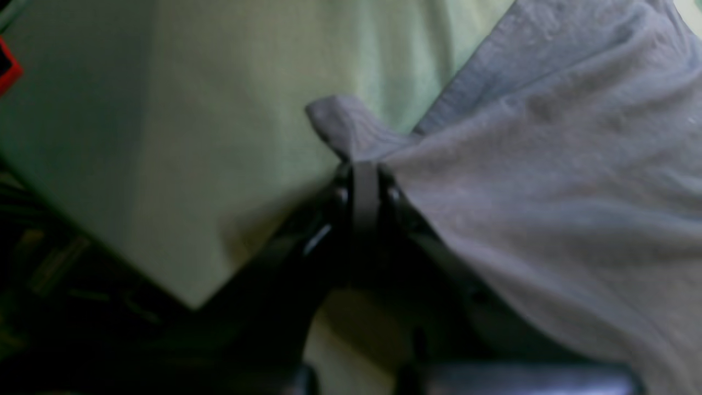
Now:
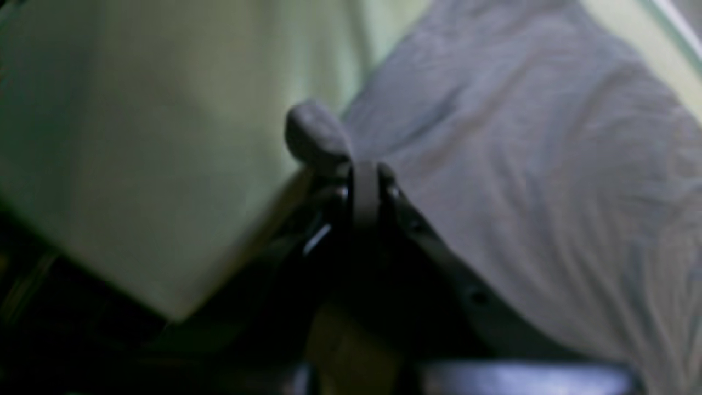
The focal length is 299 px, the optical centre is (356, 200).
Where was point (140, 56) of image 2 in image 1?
[195, 42]
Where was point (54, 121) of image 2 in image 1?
[103, 114]
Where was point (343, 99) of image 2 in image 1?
[418, 93]
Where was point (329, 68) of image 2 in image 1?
[401, 60]
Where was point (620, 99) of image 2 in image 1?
out of view
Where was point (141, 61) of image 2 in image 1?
[196, 48]
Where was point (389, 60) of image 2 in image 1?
[469, 52]
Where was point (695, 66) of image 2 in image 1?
out of view
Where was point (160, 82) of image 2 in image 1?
[216, 72]
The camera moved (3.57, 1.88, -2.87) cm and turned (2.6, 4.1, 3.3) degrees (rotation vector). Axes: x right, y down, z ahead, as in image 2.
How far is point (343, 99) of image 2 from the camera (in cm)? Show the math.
Same point in image 1: (418, 93)
Lens distortion: small
Without the rotation = (418, 93) rotated by (-2.6, -4.1, -3.3) degrees = (390, 107)
Parallax in x = 390 − 343 = 47 px
Pixels from centre = 390 − 356 = 34 px
Depth = (focal length × move right − pixels from centre × move ahead) / parallax = (299 × 3.57 − 34 × (-2.87)) / 47 = (1067.43 − (-97.58)) / 47 = 1165.01 / 47 = 24.8 cm
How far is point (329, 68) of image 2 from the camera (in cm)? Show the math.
Same point in image 1: (401, 60)
Lens distortion: small
Without the rotation = (401, 60) rotated by (-2.6, -4.1, -3.3) degrees = (371, 75)
Parallax in x = 371 − 329 = 42 px
Pixels from centre = 371 − 356 = 15 px
Depth = (focal length × move right − pixels from centre × move ahead) / parallax = (299 × 3.57 − 15 × (-2.87)) / 42 = (1067.43 − (-43.05)) / 42 = 1110.48 / 42 = 26.4 cm
